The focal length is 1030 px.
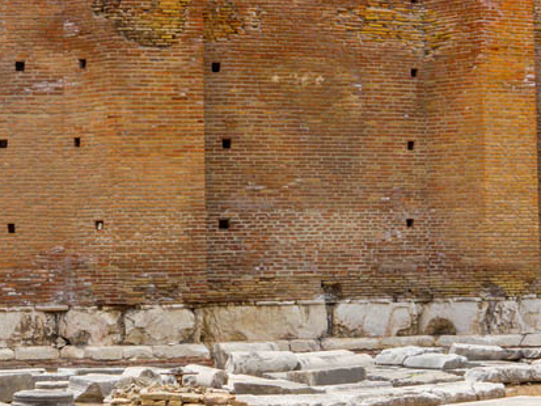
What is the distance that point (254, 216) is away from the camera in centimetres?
1621

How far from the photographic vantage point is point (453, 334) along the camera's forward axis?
54.9ft

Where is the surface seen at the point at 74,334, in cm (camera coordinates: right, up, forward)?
(-286, -192, 1488)

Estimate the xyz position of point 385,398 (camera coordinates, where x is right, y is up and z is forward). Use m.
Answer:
(1.24, -2.13, 11.60)

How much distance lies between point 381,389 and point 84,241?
5079mm

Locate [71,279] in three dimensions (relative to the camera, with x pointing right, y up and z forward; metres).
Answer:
(-2.95, -1.14, 15.13)

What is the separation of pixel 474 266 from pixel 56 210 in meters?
6.72

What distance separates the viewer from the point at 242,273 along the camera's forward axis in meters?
16.0

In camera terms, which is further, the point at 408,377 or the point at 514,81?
the point at 514,81

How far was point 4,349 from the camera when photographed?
1477 cm

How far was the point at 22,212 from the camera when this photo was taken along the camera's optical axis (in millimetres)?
15223

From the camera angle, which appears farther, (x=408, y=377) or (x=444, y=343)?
(x=444, y=343)

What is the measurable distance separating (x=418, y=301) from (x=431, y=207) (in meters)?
1.61

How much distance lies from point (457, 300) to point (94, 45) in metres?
6.96

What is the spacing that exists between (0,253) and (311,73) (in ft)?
18.6

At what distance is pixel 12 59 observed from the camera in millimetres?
15399

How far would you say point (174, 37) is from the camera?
15.4 meters

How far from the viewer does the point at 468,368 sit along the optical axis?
14.3 m

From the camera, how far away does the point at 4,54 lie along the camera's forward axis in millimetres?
15380

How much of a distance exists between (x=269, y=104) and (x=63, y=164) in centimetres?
342
